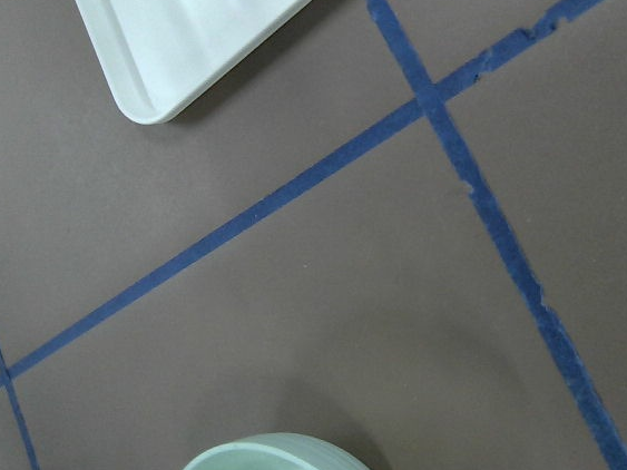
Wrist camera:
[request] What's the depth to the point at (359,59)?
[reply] 25.1 centimeters
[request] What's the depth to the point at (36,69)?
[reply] 38.1 centimeters
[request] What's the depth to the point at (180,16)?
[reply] 30.4 centimeters
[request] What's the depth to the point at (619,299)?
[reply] 20.1 centimeters
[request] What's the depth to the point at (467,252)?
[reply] 23.0 centimeters
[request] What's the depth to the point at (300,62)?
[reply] 26.8 centimeters
